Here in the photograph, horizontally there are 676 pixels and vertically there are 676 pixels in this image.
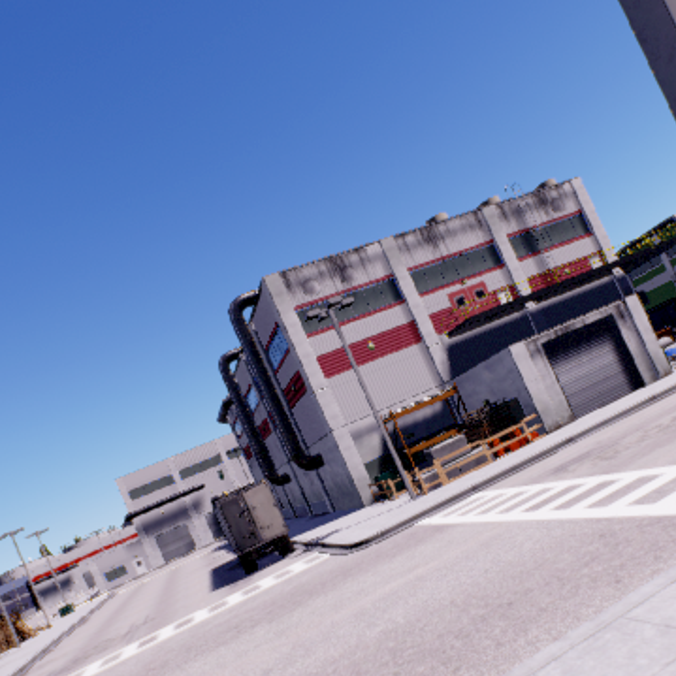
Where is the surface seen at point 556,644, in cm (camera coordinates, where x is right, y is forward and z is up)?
(250, 631, -349)

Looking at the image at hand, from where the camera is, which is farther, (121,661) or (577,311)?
(577,311)

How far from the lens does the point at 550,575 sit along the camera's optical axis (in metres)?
9.57

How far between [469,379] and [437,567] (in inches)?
882

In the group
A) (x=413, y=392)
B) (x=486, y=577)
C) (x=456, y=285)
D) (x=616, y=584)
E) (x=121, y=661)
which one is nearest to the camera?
(x=616, y=584)

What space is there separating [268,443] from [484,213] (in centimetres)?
2834

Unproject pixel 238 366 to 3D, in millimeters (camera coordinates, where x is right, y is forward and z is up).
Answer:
(-8969, 55737, -2869)

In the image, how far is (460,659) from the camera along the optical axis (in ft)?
25.4

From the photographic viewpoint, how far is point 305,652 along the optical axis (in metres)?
11.4

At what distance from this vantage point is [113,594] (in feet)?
228

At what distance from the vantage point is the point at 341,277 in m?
38.4

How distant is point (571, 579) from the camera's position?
8975 millimetres

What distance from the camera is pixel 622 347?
32650 mm

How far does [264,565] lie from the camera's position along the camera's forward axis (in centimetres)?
2986

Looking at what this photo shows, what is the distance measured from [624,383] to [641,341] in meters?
2.55

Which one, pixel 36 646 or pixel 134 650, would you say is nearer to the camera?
pixel 134 650

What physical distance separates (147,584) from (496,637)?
59273 millimetres

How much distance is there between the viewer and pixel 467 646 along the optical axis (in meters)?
8.10

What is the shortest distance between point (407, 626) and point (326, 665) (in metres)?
1.60

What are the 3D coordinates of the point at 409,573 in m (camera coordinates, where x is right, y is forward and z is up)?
(1.79, 14.21, -5.87)

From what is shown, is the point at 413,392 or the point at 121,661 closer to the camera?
the point at 121,661

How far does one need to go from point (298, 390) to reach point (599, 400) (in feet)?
60.4

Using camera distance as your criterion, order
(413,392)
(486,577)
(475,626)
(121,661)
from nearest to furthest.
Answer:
(475,626) < (486,577) < (121,661) < (413,392)
